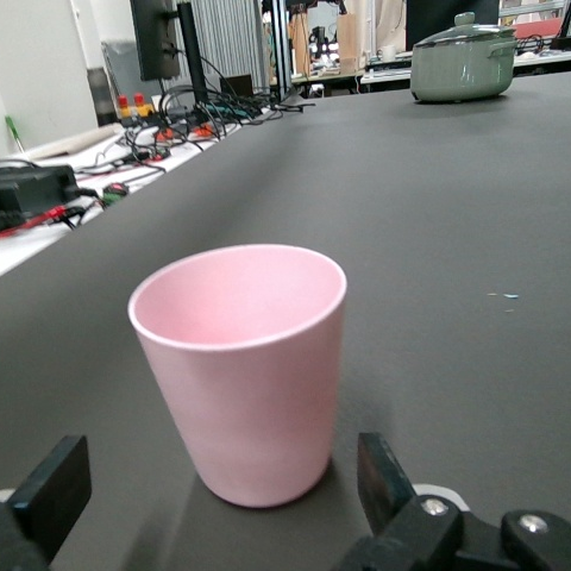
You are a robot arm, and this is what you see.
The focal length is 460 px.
1. Is the pink cup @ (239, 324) beyond where the jaws end up after a 0.07 m advance along their pointing direction?
No.
2. Are the gripper and the pink cup aligned to within 0.02 m?
No.
